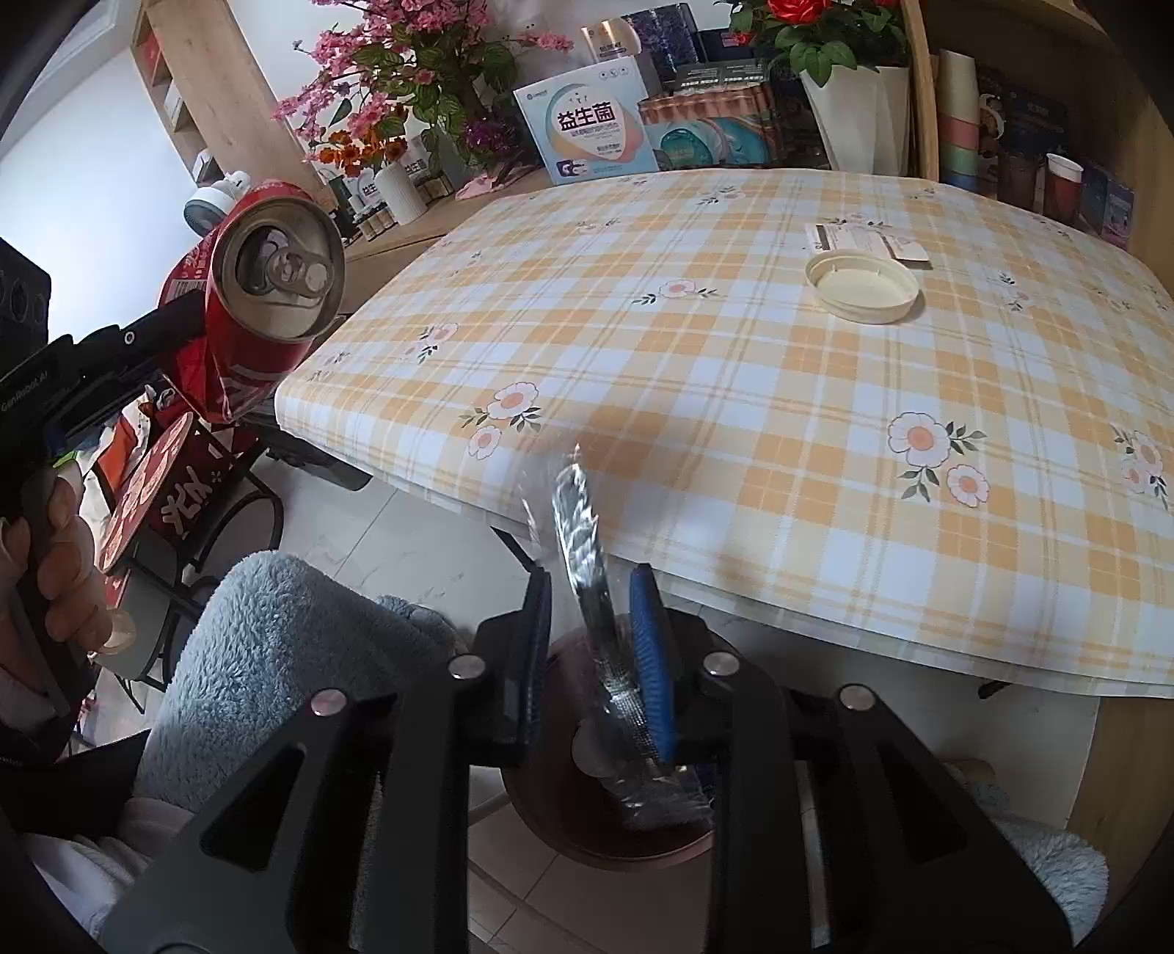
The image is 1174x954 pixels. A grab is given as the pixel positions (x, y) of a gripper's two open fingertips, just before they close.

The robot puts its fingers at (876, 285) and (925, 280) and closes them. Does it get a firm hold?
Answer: Yes

